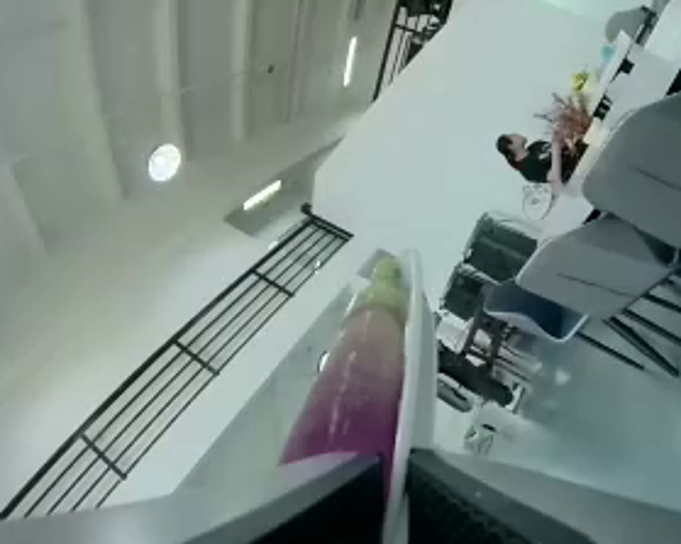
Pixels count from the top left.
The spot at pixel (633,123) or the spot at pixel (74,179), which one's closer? The spot at pixel (633,123).
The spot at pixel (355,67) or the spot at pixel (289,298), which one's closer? The spot at pixel (289,298).
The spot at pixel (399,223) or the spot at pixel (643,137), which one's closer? The spot at pixel (643,137).
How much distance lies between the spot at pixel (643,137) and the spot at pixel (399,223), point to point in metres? 5.00 metres.
